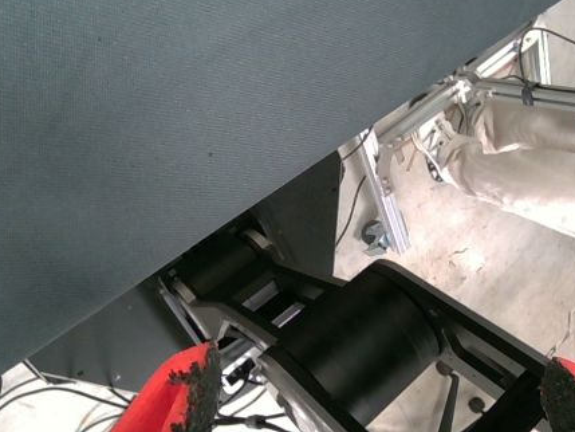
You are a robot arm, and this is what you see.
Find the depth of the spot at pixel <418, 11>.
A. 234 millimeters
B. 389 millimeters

A

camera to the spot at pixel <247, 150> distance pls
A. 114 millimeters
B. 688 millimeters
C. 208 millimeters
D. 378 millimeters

C

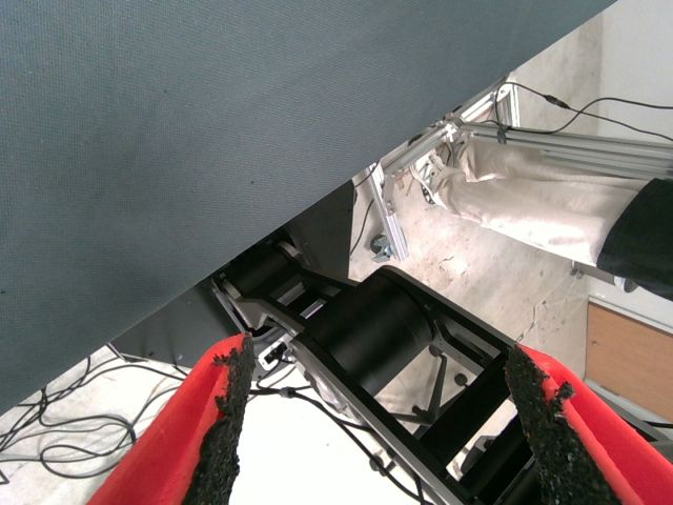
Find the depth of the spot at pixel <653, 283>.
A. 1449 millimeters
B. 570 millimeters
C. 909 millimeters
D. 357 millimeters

C

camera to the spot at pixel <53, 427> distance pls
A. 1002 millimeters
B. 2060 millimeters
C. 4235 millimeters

A

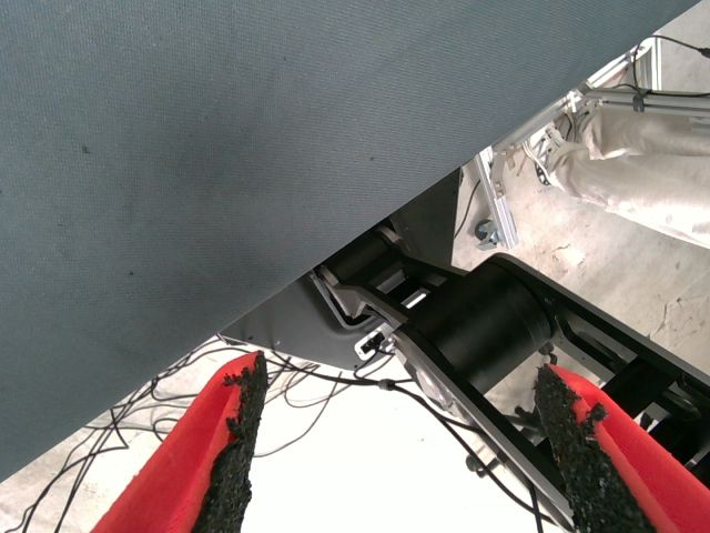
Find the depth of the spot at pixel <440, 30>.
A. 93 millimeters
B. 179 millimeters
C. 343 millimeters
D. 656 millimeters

B

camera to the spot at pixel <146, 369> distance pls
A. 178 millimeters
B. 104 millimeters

A

